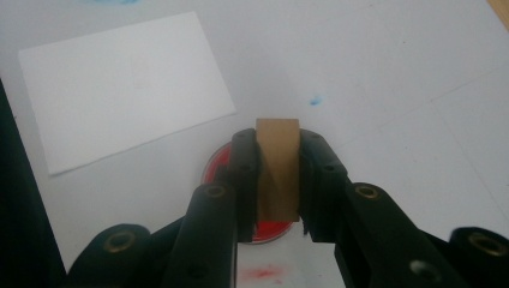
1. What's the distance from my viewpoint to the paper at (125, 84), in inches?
about 8 inches
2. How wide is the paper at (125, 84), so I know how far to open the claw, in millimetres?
about 143 millimetres
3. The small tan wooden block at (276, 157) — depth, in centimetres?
about 9 centimetres
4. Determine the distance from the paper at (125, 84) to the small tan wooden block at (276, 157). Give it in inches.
about 7 inches
